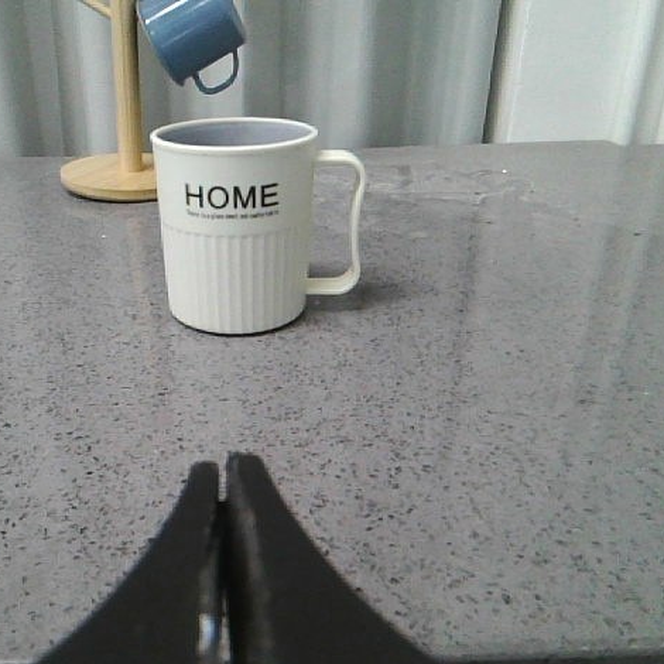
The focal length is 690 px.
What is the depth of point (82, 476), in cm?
24.8
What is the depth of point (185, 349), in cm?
33.8
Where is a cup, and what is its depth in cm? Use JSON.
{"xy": [235, 175], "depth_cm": 29.9}
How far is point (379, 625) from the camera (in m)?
0.07
